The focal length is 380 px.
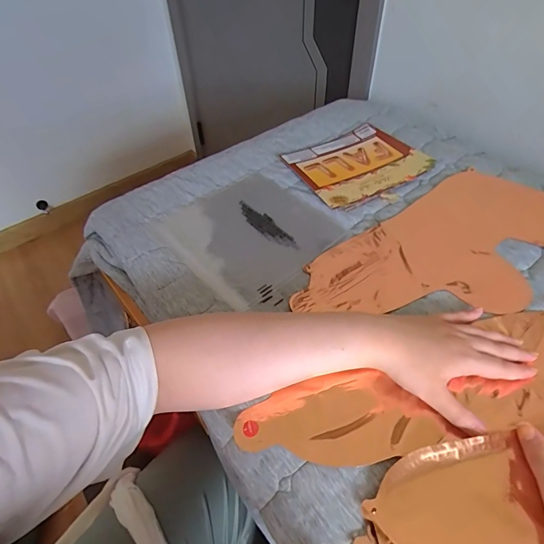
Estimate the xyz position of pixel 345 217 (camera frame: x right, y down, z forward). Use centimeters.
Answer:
(10.7, -8.0, 55.1)

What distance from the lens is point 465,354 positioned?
1.192 feet

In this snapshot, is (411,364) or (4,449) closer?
(4,449)

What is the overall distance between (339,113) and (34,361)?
669 millimetres

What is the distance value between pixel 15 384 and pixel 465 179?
0.644 m

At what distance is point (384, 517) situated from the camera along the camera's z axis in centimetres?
30.4

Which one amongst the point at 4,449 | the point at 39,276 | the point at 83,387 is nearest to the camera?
the point at 4,449

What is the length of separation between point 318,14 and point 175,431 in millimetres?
1055

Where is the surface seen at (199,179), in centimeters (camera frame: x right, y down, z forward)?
(-11.6, -14.9, 61.0)

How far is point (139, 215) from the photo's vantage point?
0.554m

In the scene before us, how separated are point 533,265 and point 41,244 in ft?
4.811

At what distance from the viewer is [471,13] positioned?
0.851 meters

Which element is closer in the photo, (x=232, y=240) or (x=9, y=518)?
(x=9, y=518)

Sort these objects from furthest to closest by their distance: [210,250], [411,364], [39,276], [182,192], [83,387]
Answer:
[39,276], [182,192], [210,250], [411,364], [83,387]

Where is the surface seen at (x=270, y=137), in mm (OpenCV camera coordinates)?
(-2, -246, 692)

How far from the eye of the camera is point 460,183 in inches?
24.04

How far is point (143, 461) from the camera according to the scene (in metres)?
0.597

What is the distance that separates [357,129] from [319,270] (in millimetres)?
356

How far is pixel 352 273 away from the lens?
0.477m

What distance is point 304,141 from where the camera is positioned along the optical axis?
0.697 metres

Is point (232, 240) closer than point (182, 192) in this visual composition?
Yes

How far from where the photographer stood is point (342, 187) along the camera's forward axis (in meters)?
0.588

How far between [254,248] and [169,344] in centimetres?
19.9
